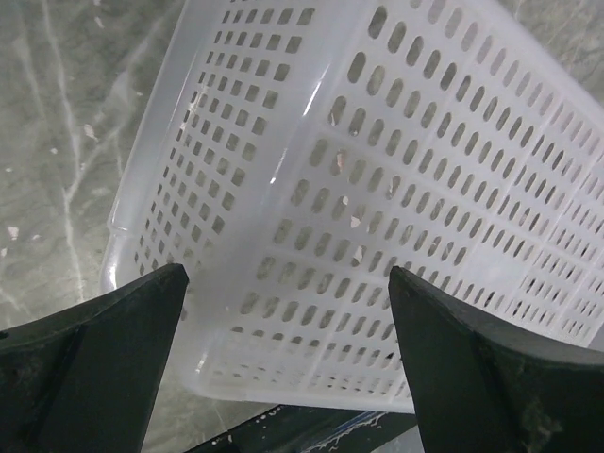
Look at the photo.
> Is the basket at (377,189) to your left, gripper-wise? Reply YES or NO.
NO
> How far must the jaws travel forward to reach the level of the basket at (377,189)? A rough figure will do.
about 2 centimetres
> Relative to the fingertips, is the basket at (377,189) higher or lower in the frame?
higher
